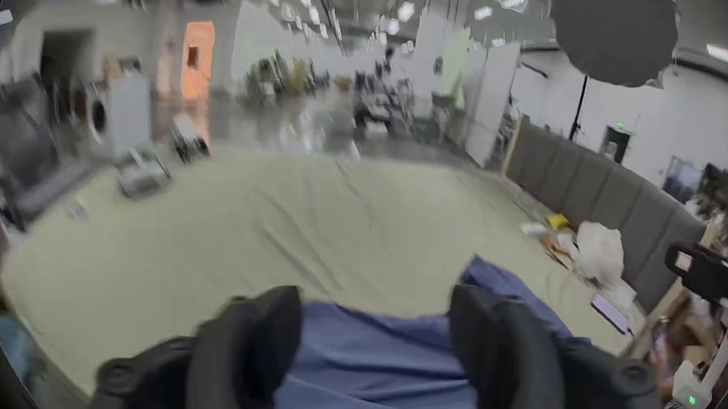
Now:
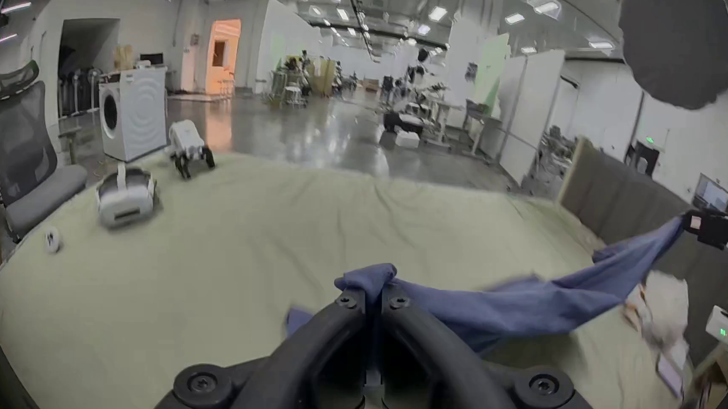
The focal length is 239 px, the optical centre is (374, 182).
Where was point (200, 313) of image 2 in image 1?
[210, 238]
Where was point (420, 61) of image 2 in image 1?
[387, 57]
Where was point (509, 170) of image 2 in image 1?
[472, 154]
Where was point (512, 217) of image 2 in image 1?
[453, 183]
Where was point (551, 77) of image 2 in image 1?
[508, 68]
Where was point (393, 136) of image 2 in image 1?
[363, 129]
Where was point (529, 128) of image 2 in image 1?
[490, 115]
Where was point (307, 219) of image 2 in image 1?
[283, 184]
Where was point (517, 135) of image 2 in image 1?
[480, 122]
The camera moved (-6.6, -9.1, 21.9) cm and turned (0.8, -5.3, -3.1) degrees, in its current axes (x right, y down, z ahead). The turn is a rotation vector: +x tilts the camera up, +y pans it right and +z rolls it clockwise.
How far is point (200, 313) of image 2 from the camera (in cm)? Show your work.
In image 1: (210, 238)
Lens distortion: too large to triangulate
Depth ≈ 27.9 cm
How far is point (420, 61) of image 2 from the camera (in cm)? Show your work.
In image 1: (387, 57)
Lens distortion: too large to triangulate
Depth ≈ 371.5 cm
